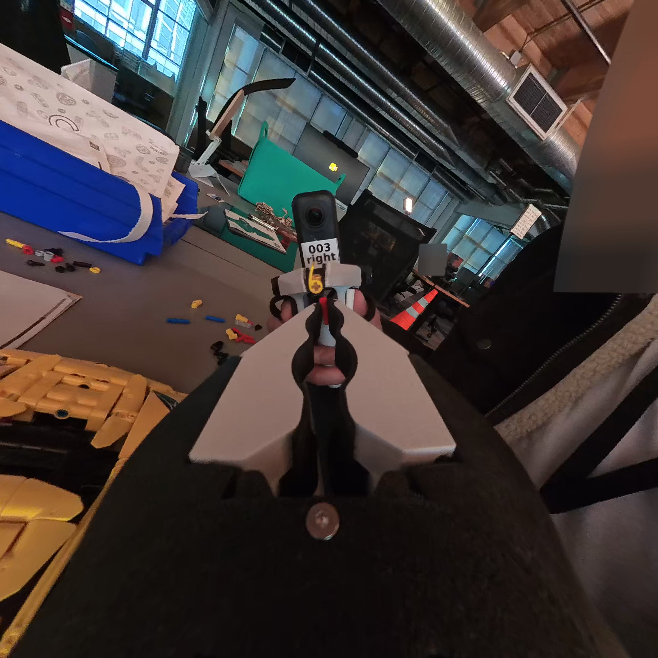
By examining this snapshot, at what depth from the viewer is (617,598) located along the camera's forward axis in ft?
0.616

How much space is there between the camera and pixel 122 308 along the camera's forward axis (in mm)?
300

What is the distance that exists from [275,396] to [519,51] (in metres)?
5.050

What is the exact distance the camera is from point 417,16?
259.3 centimetres

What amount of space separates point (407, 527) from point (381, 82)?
5.925m

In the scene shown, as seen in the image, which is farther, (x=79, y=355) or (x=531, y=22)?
(x=531, y=22)

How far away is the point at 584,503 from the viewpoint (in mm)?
215

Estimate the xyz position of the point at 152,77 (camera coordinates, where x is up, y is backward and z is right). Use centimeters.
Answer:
(427.1, -469.7, -300.6)

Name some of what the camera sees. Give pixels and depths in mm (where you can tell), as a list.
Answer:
- worktop (135, 320): 297 mm
- small red pin (326, 315)

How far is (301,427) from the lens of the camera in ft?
0.235

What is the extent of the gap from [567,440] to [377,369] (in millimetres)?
265

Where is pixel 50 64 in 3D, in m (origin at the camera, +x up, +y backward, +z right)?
(0.917, -0.957, -0.964)

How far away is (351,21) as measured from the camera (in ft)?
13.165

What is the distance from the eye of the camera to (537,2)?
2.765 metres

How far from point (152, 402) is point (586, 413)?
1.132ft

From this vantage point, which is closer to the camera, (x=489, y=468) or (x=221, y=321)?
(x=489, y=468)

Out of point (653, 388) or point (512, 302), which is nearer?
point (653, 388)

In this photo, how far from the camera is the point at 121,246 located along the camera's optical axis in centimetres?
36.0
